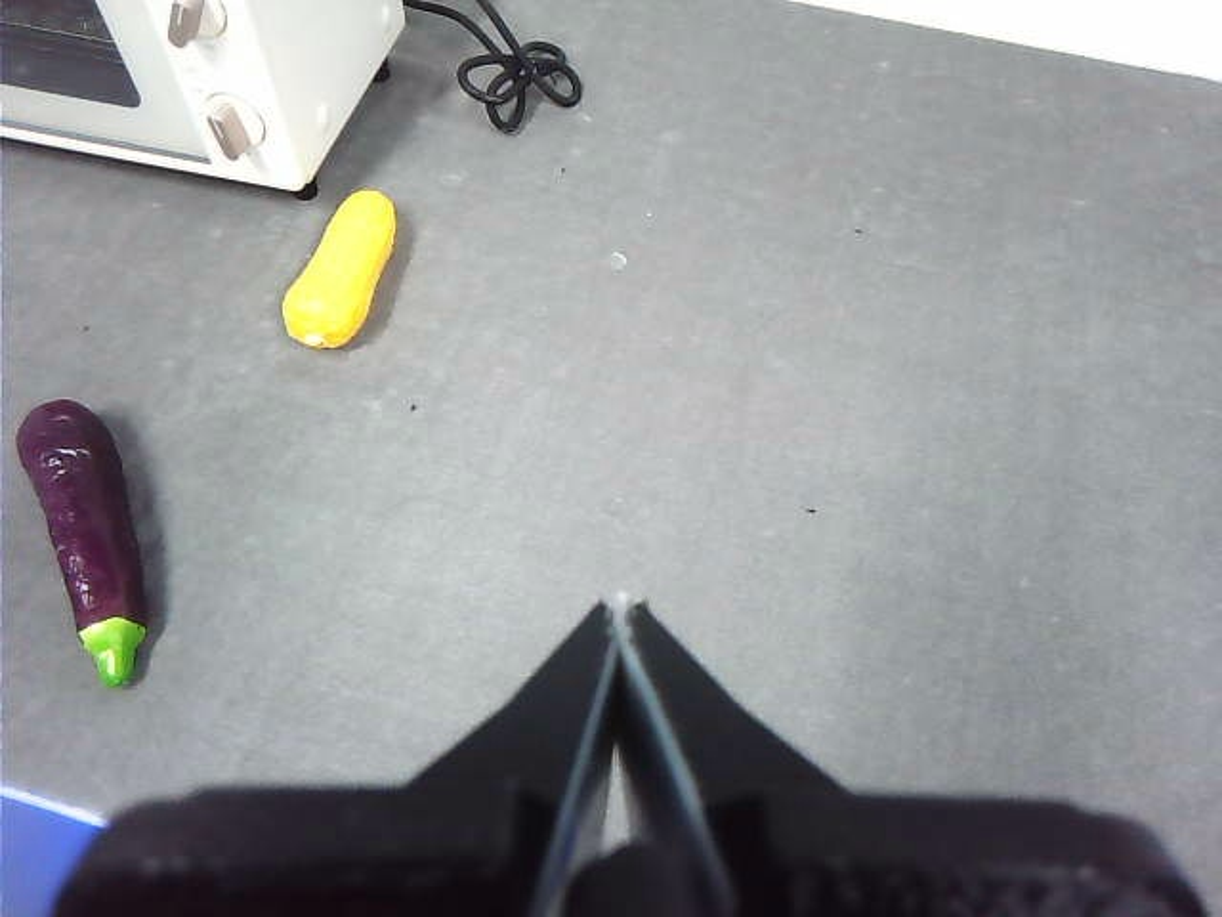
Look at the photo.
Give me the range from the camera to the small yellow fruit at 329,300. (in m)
I'd say 0.517 m.
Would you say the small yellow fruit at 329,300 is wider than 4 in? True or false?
false
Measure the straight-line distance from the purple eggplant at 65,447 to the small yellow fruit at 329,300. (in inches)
Estimated: 6.3 in.
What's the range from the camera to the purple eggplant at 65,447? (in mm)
It's about 451 mm away.
